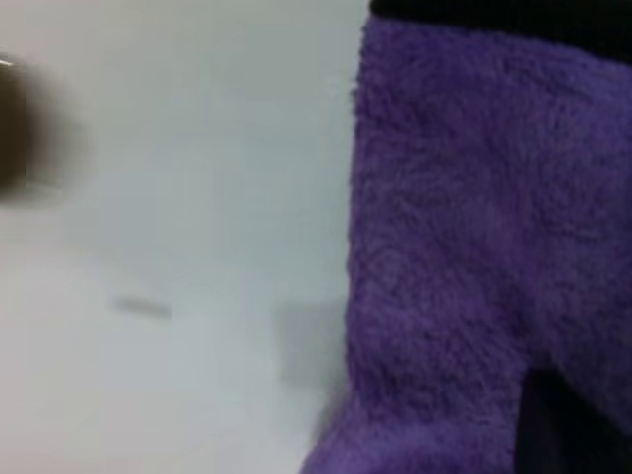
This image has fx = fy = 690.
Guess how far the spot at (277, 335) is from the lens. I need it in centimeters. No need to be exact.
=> It's roughly 16 cm from the lens.
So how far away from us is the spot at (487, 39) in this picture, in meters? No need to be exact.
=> Its depth is about 0.13 m.
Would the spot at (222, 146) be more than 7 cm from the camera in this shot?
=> Yes.
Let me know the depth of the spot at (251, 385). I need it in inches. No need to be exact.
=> 7 in.
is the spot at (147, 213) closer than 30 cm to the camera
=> Yes.
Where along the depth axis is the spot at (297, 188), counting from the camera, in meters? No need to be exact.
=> About 0.15 m.
